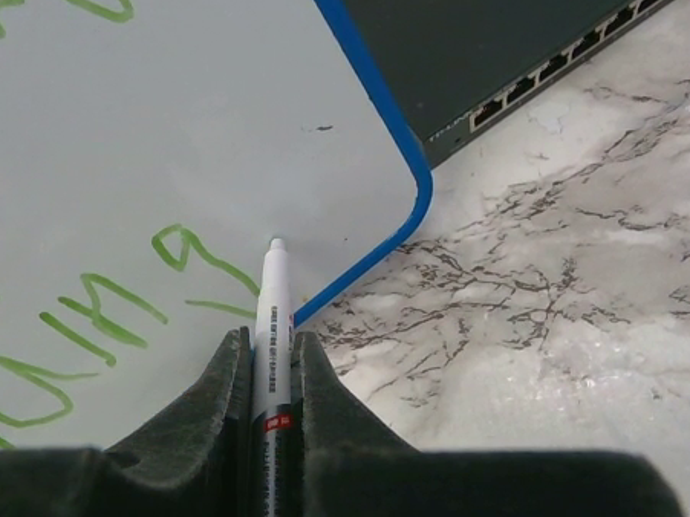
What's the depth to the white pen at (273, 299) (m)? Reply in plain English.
The camera is separated from the white pen at (273, 299) by 0.161 metres.

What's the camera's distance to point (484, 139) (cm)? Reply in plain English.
Point (484, 139) is at a depth of 24.2 centimetres.

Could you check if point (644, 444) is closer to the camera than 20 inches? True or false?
true

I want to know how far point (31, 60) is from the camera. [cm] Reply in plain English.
The range from the camera to point (31, 60) is 13.0 centimetres.

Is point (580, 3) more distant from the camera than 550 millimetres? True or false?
false

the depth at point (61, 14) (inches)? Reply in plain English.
The estimated depth of point (61, 14) from the camera is 5.1 inches.

